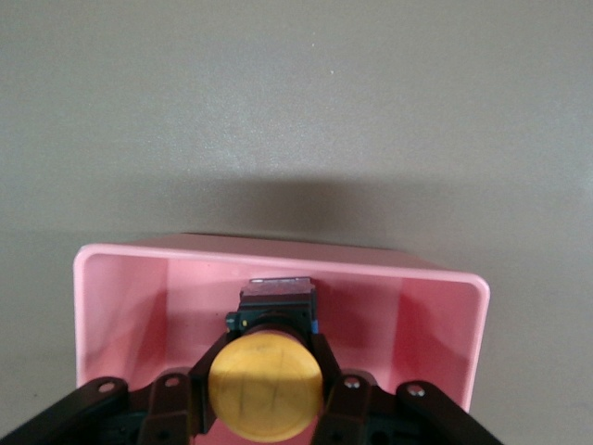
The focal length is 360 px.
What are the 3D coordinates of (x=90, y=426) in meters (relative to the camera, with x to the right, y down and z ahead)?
(-0.057, 0.055, 0.096)

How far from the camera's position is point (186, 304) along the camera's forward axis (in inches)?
7.65

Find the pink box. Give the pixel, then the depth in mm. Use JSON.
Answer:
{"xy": [279, 260], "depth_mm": 123}

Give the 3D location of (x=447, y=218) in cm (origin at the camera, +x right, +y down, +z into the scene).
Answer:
(8.0, -0.3, 19.2)

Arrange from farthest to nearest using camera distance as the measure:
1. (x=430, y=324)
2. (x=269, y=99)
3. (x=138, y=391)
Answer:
1. (x=269, y=99)
2. (x=430, y=324)
3. (x=138, y=391)

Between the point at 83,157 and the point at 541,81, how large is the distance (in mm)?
241

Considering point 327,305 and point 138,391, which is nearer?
point 138,391

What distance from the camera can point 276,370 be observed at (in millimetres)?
115

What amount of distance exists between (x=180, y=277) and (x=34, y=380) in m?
0.105

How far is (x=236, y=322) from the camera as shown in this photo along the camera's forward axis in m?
0.149

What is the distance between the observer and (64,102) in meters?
0.181

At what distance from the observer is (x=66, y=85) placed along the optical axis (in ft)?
0.590

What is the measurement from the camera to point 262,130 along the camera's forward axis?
0.605 feet

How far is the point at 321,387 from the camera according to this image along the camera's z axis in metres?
0.118

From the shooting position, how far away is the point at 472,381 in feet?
0.422

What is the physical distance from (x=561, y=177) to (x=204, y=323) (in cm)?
20.9

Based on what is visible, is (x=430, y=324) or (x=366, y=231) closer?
(x=430, y=324)

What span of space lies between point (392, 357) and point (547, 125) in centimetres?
14.9
